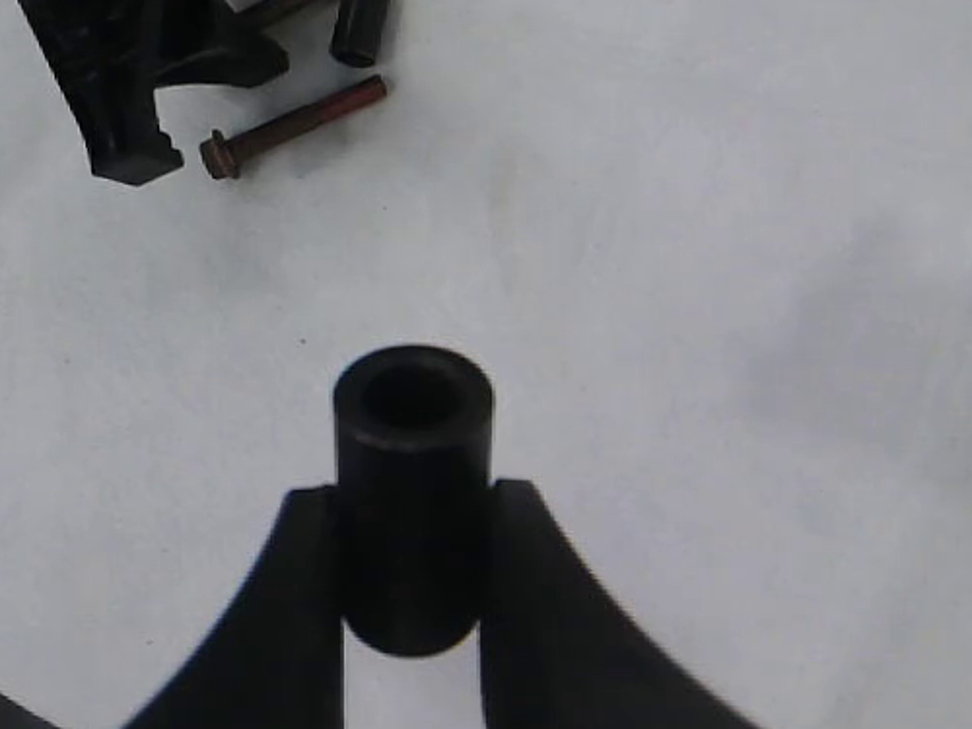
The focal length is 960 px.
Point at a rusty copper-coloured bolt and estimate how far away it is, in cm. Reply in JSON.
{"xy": [224, 156], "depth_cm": 36.0}
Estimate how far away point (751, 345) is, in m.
0.325
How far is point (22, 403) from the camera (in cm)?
37.3
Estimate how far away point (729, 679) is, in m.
0.309
